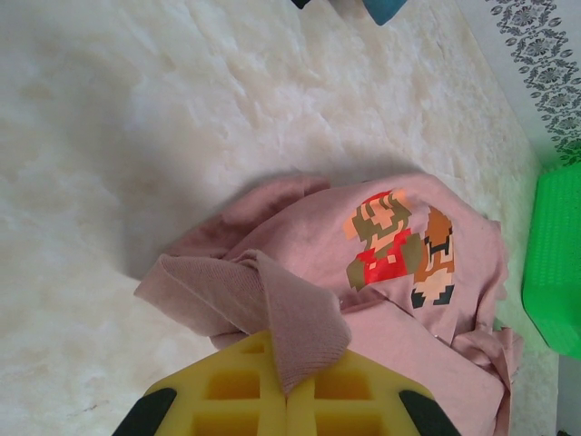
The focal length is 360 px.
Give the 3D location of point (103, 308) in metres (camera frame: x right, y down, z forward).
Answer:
(-0.097, 0.047, 0.191)

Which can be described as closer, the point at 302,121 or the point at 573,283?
the point at 302,121

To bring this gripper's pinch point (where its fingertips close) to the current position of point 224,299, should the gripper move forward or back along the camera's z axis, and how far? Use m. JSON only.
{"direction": "forward", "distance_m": 0.027}

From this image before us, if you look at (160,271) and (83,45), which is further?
(83,45)

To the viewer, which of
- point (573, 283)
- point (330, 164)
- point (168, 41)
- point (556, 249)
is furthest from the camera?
point (556, 249)

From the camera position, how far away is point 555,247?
1.915 feet

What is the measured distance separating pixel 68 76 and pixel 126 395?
17.6 cm

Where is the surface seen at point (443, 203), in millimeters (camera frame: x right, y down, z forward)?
(169, -18, 378)

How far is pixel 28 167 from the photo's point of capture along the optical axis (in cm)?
17.5

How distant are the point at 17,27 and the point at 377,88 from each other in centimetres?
30.8

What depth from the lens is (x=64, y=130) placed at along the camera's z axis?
187 mm

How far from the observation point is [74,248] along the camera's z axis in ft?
0.606

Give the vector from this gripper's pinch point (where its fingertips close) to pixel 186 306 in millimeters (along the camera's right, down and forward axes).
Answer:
(-48, 7, 77)

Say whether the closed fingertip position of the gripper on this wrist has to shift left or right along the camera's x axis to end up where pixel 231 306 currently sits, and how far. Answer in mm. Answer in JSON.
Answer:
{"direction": "left", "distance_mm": 18}

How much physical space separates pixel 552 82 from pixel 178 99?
0.642 meters

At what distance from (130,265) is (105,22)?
5.57 inches

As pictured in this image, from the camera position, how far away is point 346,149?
0.334 meters

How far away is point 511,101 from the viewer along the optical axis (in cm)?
63.8

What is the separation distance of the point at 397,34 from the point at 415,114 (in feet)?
0.311

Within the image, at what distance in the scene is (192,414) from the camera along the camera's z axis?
5.9 cm

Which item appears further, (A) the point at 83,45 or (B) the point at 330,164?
(B) the point at 330,164

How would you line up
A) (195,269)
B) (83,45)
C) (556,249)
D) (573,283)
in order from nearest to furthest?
(195,269), (83,45), (573,283), (556,249)

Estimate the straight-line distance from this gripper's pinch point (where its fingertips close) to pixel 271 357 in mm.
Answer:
17

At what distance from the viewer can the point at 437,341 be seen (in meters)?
0.350

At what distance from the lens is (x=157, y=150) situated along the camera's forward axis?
218 mm

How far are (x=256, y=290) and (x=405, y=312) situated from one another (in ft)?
0.888

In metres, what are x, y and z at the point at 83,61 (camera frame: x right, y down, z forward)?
(-0.111, -0.088, 0.196)
